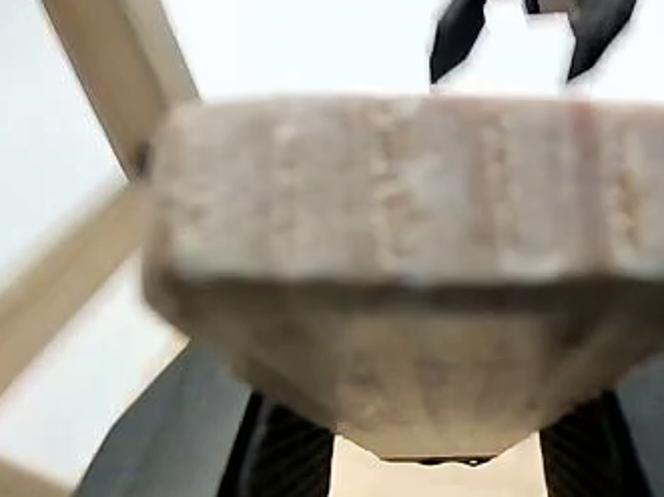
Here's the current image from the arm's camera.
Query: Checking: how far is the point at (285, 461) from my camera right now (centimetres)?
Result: Somewhere near 7.0 centimetres.
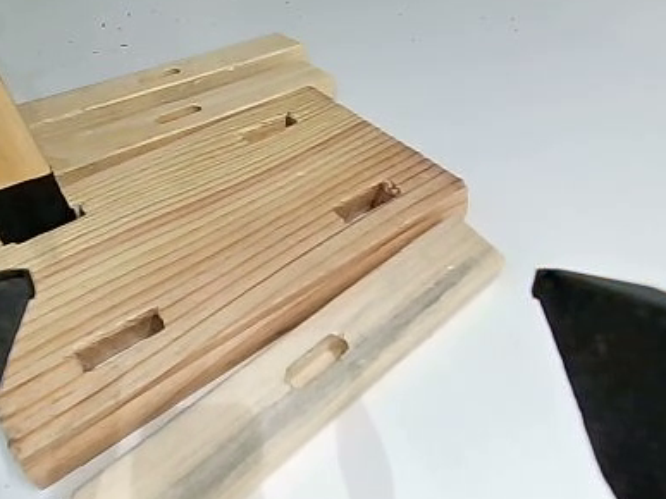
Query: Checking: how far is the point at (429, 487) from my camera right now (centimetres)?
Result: Somewhere near 18.8 centimetres.
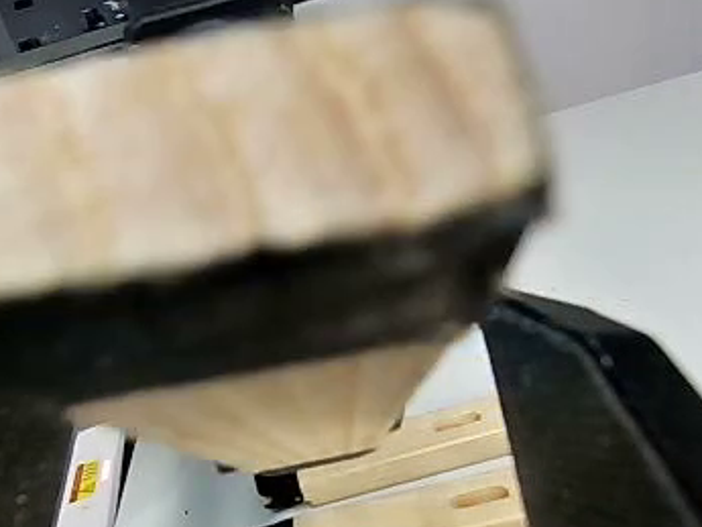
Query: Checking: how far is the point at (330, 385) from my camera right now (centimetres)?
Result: Somewhere near 7.7 centimetres.
